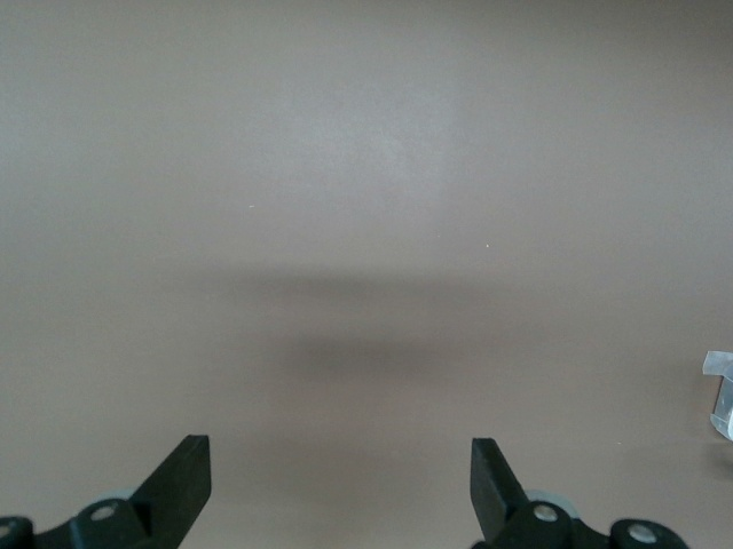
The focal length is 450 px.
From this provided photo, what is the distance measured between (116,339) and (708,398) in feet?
2.409

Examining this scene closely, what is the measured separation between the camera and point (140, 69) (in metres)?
0.475

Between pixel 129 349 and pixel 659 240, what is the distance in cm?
64.1

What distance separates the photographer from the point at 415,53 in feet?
1.558

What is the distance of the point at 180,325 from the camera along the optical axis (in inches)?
20.75

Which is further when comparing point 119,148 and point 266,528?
point 266,528

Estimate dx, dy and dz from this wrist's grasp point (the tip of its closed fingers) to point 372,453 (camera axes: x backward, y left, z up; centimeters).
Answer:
(-39.6, -1.4, -15.8)

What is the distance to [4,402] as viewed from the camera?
542mm

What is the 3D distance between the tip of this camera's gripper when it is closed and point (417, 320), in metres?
0.372

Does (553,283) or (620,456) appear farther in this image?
(620,456)

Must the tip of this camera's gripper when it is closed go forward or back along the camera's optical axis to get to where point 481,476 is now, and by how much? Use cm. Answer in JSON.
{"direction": "back", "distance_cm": 3.0}

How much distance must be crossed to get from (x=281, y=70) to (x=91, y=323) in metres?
0.369

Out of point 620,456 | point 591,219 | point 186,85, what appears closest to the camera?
point 186,85

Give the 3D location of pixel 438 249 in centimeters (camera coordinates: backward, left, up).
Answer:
(-51.4, -7.9, 3.4)

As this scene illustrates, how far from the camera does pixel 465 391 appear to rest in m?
0.547

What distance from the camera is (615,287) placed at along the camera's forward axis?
20.68 inches

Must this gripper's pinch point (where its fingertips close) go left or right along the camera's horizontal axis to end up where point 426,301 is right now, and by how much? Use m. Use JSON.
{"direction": "right", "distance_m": 0.077}

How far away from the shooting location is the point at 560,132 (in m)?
0.492

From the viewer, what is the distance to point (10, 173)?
493mm

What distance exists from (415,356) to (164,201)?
342 millimetres

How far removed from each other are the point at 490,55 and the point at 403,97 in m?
0.104

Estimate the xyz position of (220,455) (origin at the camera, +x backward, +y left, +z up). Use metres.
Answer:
(-0.558, 0.189, -0.223)

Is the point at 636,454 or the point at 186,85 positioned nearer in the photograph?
the point at 186,85

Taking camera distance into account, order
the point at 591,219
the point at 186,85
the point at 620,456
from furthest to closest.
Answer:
the point at 620,456 → the point at 591,219 → the point at 186,85

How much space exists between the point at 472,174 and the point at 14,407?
2.038 ft

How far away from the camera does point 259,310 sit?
52.5cm

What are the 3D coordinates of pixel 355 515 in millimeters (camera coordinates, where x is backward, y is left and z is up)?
(-576, 19, -308)
